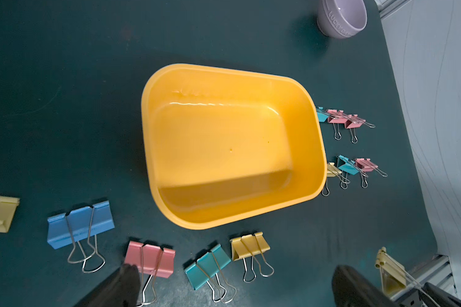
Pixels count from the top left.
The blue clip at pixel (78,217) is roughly 2.9 centimeters across.
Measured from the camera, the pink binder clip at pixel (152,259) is 22.5 centimeters away.
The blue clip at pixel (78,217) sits 20.2 centimeters from the camera.
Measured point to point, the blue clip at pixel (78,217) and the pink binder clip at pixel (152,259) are 8.2 centimeters apart.
